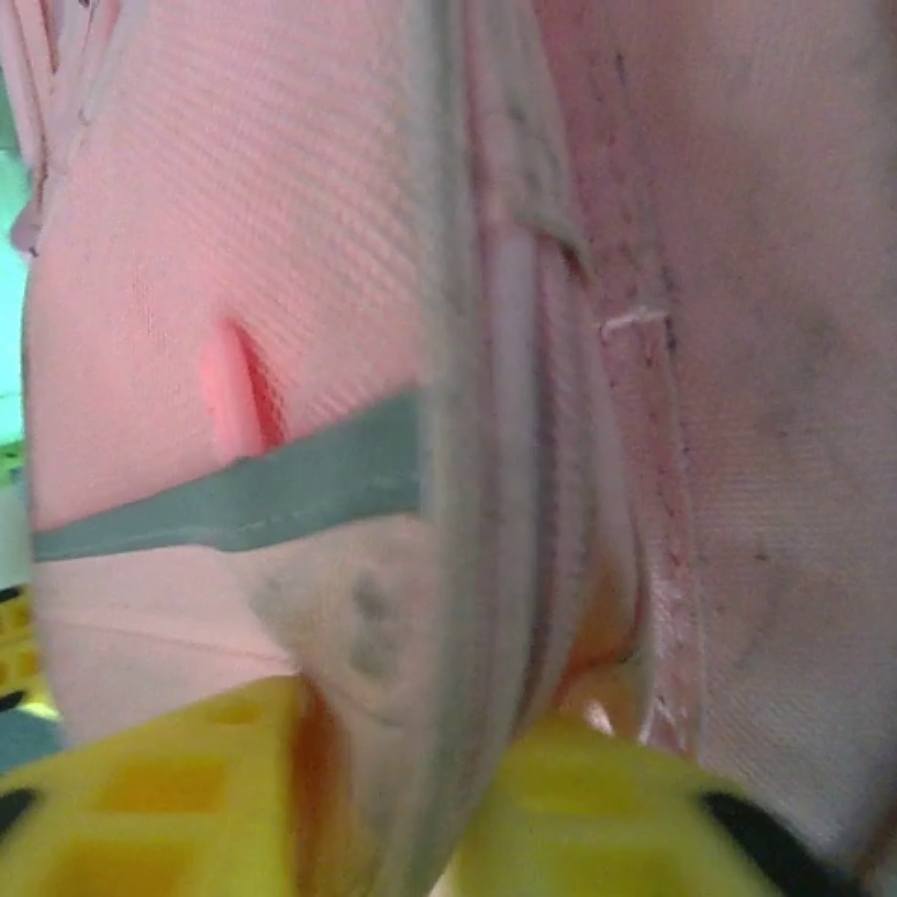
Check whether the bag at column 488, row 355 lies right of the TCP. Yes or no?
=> yes
